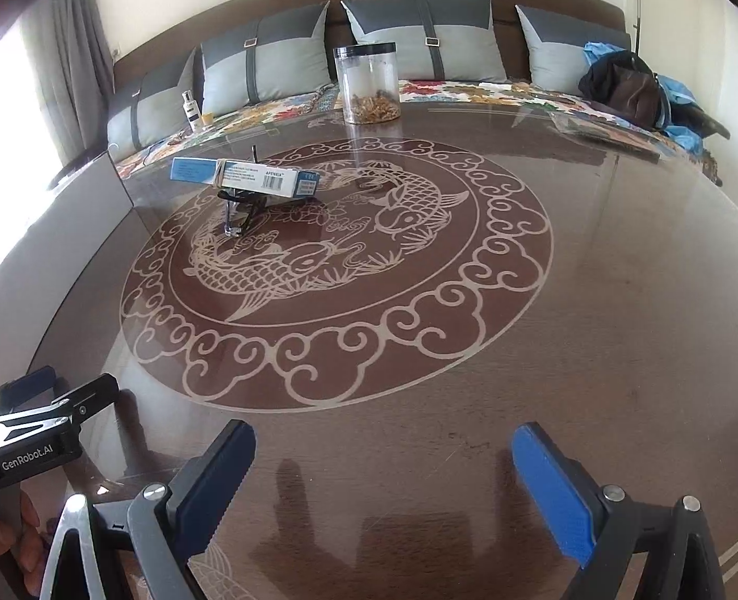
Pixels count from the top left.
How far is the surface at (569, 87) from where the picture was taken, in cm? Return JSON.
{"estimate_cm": 86.9}

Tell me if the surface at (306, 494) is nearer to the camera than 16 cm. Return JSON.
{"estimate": true}

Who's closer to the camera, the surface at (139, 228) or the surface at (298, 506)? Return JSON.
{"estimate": "surface at (298, 506)"}

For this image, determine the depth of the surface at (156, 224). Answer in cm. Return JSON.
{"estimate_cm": 29.9}

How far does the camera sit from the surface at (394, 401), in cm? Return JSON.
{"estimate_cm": 13.4}

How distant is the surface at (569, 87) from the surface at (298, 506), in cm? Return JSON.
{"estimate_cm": 144.8}

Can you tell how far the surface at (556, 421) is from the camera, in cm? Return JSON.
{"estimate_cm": 11.5}

